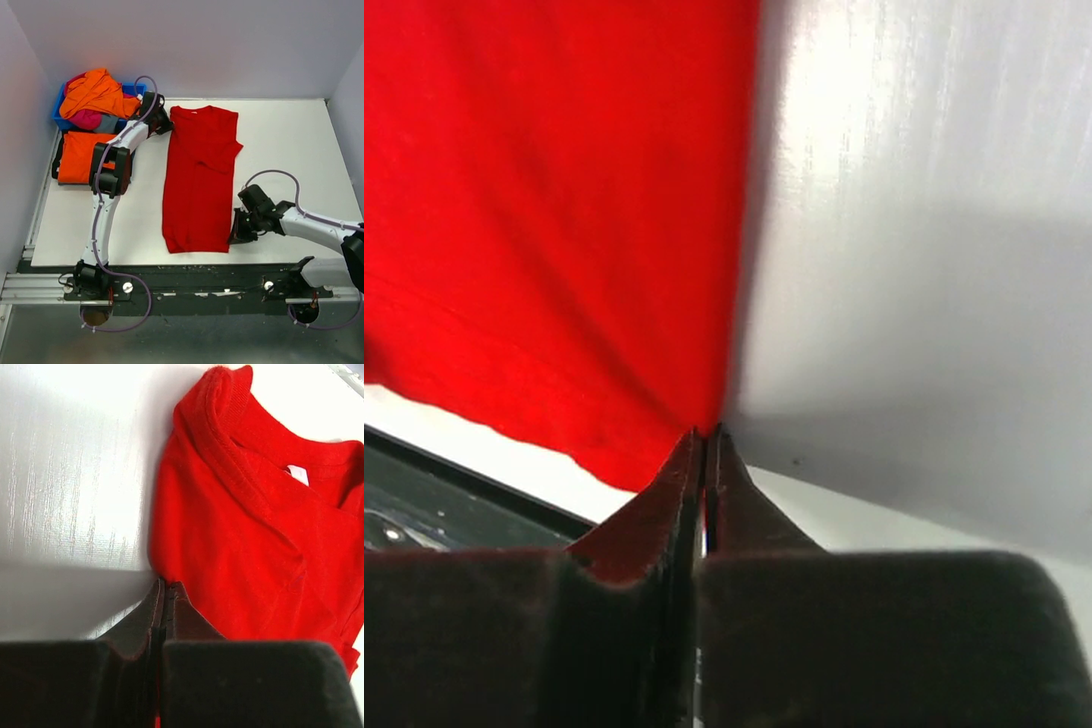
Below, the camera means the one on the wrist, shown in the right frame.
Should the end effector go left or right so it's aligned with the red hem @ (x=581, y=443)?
left
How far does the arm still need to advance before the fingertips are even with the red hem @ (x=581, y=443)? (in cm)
1.3 cm
